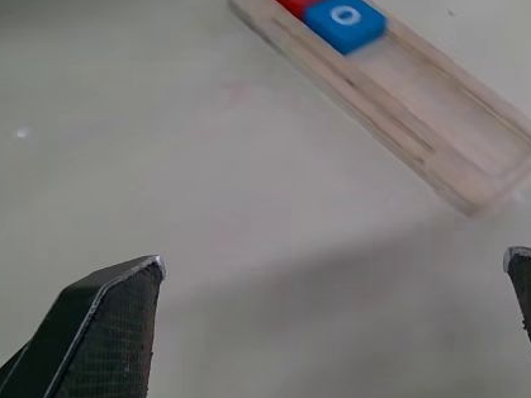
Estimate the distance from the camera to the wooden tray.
8.7 in
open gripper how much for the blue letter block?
1.3 in
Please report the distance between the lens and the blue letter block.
9.6 in
